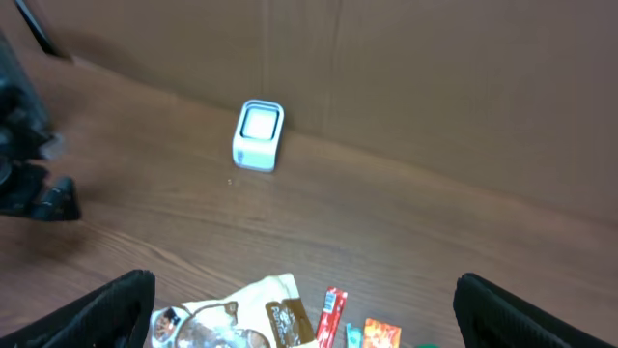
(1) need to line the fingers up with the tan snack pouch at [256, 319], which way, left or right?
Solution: That's left.
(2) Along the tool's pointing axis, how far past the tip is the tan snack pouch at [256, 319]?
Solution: 0.261 metres more.
